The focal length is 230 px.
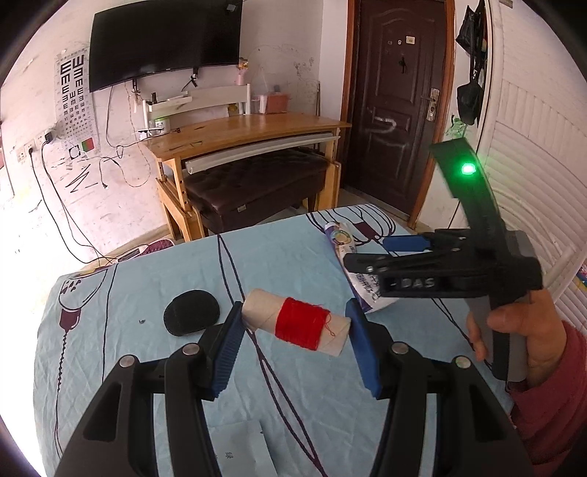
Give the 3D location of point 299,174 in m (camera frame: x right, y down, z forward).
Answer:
(0.029, -0.428, 1.238)

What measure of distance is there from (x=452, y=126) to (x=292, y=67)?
1307mm

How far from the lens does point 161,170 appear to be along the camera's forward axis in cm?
111.6

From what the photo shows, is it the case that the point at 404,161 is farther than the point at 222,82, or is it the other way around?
the point at 404,161

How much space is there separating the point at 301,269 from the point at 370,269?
0.339 ft

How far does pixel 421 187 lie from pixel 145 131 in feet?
6.261

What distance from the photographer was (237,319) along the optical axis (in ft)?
0.330

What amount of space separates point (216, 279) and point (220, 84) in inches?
59.78

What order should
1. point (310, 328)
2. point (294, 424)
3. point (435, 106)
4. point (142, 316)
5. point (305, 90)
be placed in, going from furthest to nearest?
point (305, 90) > point (435, 106) > point (142, 316) > point (294, 424) > point (310, 328)

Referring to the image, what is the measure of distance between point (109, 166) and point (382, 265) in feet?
4.864

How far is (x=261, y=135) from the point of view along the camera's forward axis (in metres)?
0.938

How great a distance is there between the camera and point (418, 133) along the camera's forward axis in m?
1.340

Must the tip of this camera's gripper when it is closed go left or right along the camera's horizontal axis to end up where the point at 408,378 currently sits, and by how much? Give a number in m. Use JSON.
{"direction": "right", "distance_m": 0.036}

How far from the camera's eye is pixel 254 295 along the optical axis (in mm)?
109

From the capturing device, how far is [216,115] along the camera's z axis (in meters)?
1.273

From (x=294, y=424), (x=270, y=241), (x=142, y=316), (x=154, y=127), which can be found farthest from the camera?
(x=154, y=127)

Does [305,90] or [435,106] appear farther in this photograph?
[305,90]

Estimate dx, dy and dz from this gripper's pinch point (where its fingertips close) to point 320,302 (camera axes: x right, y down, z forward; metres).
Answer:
(0.027, 0.019, 0.097)

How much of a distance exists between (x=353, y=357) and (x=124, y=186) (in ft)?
4.913

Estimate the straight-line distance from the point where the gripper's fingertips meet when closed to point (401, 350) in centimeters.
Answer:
7.2

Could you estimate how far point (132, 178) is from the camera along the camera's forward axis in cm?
107.2

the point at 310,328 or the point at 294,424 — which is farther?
the point at 294,424

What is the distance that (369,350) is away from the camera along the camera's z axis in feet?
0.251

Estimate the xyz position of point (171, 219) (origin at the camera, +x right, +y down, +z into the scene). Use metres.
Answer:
(-0.817, -0.201, 1.325)

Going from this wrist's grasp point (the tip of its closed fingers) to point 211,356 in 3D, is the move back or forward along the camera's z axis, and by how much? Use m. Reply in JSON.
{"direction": "back", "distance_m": 0.059}

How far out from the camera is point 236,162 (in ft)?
4.115

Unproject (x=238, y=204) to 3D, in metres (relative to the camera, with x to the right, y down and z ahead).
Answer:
(-0.258, -0.210, 0.999)
